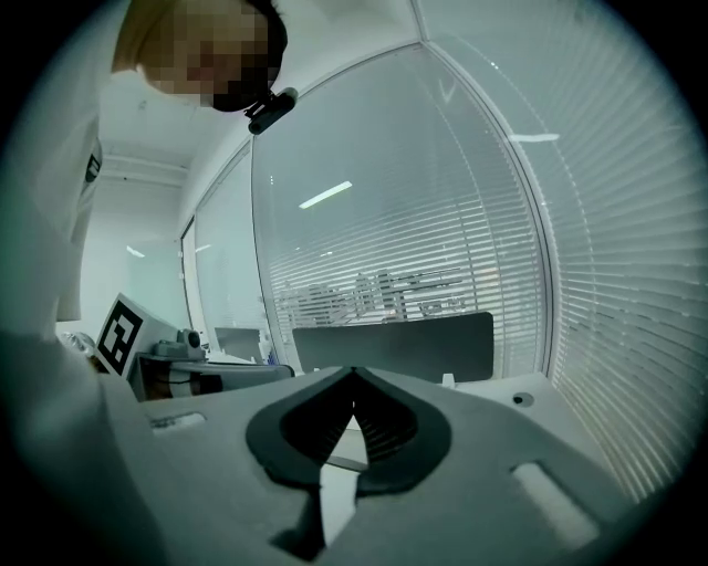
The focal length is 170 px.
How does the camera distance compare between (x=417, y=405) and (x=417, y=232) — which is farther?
(x=417, y=232)

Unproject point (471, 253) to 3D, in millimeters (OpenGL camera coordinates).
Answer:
(357, 90, -446)

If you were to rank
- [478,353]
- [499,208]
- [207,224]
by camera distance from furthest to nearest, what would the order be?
[207,224]
[478,353]
[499,208]

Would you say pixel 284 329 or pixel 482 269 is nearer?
pixel 482 269

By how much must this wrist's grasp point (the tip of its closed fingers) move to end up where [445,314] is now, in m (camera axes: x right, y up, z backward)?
(0.295, -0.047, -0.384)

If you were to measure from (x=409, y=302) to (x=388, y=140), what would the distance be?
1.993ft

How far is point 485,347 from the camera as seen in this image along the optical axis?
1.419 ft

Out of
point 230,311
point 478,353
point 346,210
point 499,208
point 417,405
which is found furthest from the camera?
point 230,311

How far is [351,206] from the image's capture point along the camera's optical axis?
60.4 centimetres

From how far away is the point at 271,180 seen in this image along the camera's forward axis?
0.781 metres

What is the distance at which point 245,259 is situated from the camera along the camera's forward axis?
0.920m

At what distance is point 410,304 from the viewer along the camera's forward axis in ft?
1.771

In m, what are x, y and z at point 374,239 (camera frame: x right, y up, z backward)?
(0.069, 0.156, -0.579)

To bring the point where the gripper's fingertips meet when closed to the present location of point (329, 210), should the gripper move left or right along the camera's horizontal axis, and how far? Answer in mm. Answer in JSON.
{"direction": "left", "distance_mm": 99}

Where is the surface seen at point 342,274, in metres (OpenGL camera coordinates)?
(-0.050, 0.033, -0.645)

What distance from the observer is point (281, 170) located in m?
0.747

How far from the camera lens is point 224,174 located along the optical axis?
104.8 cm

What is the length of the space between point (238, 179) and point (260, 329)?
3.461 feet

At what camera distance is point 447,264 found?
1.583ft

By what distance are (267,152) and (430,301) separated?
1.199 m

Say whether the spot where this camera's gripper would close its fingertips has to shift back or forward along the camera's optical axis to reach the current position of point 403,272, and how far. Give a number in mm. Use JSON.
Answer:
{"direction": "forward", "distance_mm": 439}

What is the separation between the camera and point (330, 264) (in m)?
0.664

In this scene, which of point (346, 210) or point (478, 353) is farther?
point (346, 210)

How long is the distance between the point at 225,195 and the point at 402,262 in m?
1.424

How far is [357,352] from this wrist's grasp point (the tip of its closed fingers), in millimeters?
560

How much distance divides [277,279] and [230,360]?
0.854m

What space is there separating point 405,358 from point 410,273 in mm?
299
